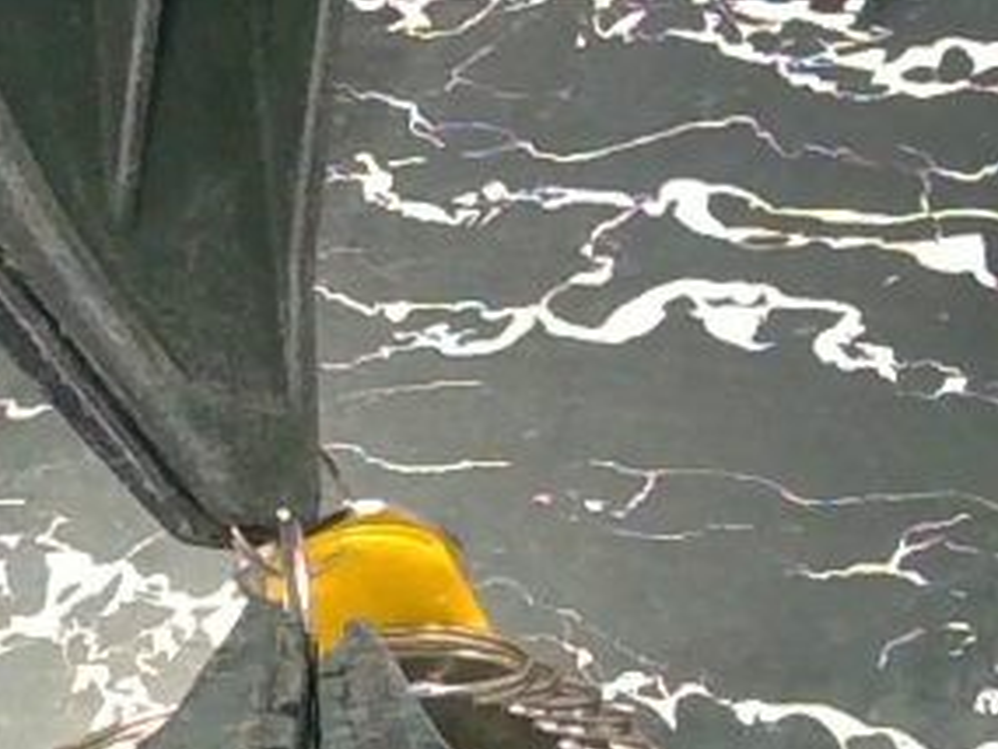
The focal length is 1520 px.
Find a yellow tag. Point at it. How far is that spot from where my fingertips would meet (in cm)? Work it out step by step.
Where the fingertips would meet: pixel (308, 636), depth ~ 14.9 cm
Yellow tag: pixel (386, 561), depth ~ 16.8 cm
Ahead = object depth - fingertip depth = 16.8 - 14.9 = 1.9 cm
Right of the fingertips ~ 0.8 cm
Down from the fingertips ~ -0.6 cm
Total distance = sqrt(ahead**2 + right**2 + down**2) = sqrt(1.9**2 + 0.8**2 + (-0.6)**2) = 2.1 cm
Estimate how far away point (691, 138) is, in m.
0.464
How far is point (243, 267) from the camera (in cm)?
16.3
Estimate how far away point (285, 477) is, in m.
0.159
